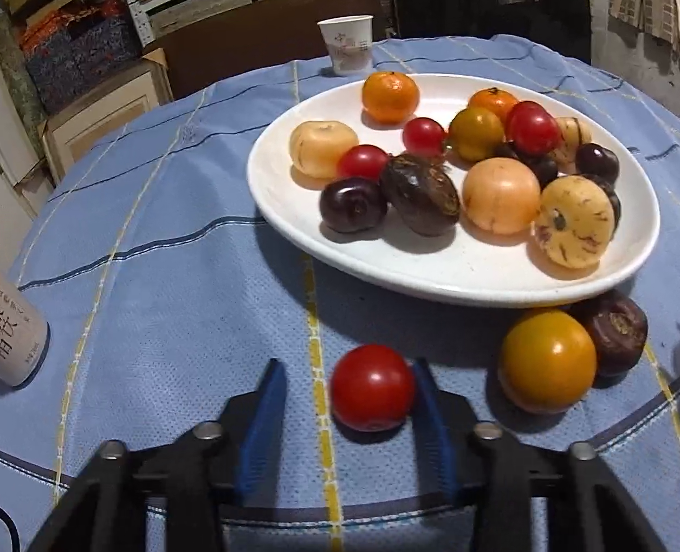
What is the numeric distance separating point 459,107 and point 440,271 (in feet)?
0.623

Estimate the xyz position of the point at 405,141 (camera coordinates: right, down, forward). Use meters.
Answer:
(0.042, -0.086, 0.199)

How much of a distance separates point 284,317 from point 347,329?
3.1 centimetres

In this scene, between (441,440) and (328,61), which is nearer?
(441,440)

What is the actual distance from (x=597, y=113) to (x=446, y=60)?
0.259m

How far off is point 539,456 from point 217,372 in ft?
0.428

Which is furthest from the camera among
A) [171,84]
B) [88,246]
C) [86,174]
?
[171,84]

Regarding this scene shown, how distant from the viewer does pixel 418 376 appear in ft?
0.357

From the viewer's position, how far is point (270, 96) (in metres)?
0.384

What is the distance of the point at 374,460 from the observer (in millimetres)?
107

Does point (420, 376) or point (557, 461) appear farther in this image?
point (420, 376)

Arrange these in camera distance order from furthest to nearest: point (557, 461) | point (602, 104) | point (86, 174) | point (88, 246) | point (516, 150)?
point (86, 174)
point (602, 104)
point (88, 246)
point (516, 150)
point (557, 461)

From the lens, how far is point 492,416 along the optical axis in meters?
0.109

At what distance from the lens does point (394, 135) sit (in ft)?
0.782

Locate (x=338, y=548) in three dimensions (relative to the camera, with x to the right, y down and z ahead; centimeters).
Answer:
(-0.1, 9.4, 8.6)

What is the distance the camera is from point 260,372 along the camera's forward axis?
0.446 feet

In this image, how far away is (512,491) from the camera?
5.3cm

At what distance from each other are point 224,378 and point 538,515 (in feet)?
0.461

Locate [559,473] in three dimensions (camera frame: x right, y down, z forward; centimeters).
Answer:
(5.6, 5.0, 6.0)

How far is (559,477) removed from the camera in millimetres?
58

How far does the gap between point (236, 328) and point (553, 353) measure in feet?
0.441

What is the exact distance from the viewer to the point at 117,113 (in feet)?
3.105
